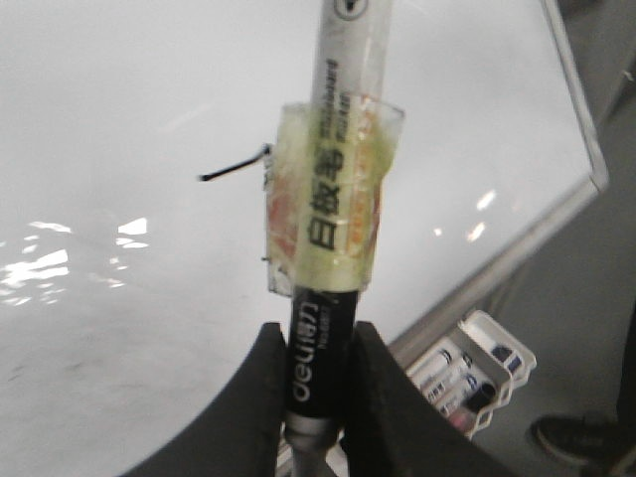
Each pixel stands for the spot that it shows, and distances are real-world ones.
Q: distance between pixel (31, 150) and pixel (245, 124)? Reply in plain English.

From pixel (31, 150) to pixel (245, 124) it is 9.2 cm.

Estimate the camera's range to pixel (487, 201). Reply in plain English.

Relative to the camera, pixel (487, 201) sits at a depth of 34.5 cm.

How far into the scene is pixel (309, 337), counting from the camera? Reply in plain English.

The distance between the lens and pixel (309, 337) is 10.2 cm.

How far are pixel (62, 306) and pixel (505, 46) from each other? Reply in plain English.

distance from pixel (62, 306) to pixel (505, 46) is roughly 33.3 cm

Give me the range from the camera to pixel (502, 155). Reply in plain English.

The distance between the camera and pixel (502, 155) comes out to 35.7 cm.

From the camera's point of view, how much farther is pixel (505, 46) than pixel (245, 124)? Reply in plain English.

Seen from the camera, pixel (505, 46) lies further off than pixel (245, 124) by about 12.3 cm.

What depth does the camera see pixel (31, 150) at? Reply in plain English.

The range from the camera to pixel (31, 150) is 18.6 cm.

